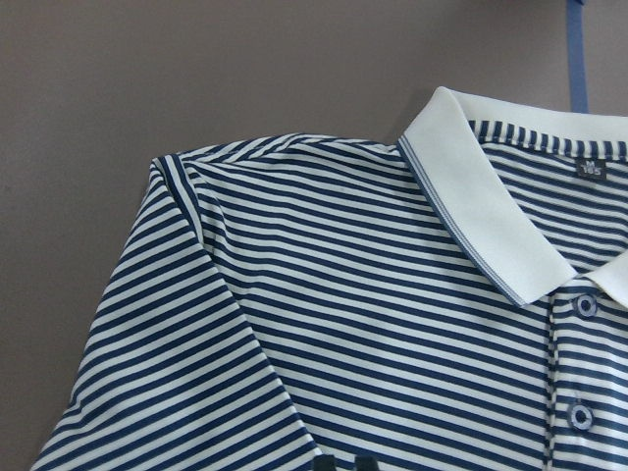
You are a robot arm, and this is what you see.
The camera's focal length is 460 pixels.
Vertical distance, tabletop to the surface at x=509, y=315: 0 centimeters
